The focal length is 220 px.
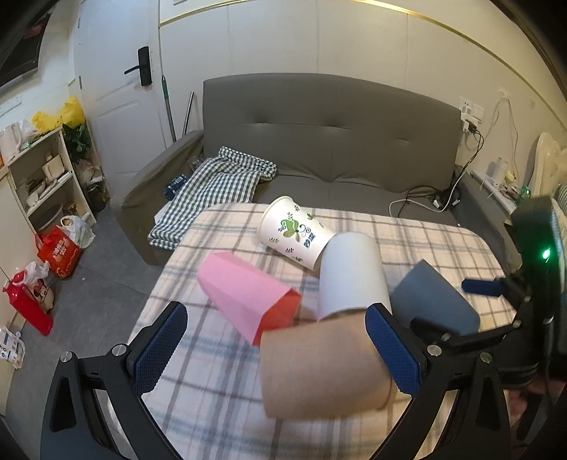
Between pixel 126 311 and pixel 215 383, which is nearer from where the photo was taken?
pixel 215 383

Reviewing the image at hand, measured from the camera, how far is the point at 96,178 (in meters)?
1.295

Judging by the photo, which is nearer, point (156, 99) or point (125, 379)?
point (125, 379)

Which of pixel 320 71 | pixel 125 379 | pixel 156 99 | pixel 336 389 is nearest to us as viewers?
pixel 125 379

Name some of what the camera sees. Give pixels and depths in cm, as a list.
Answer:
- white cup (351, 276): 18.2 cm
- grey sofa (330, 141): 79.1 cm
- checked cloth (216, 184): 72.9 cm
- floral paper cup (294, 233): 24.4 cm
- plaid-covered table (220, 386): 16.7 cm
- tan cup (319, 368): 11.6 cm

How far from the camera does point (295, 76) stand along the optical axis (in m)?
0.673

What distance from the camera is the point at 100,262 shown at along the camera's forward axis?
0.961 meters

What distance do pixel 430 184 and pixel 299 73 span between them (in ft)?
2.378

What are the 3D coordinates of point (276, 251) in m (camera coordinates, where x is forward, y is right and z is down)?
(0.297, 0.001, 0.012)

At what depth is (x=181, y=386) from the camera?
16.2 centimetres

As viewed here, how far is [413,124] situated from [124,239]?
1.606 meters

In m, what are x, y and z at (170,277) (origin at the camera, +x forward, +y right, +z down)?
(0.262, -0.138, 0.046)

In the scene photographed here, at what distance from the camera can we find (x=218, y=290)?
0.196 metres

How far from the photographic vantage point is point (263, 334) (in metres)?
0.148

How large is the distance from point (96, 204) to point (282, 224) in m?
1.855

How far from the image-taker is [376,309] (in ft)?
0.315

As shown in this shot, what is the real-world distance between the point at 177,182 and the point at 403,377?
87.5 centimetres

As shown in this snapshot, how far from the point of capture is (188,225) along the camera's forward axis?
0.617m
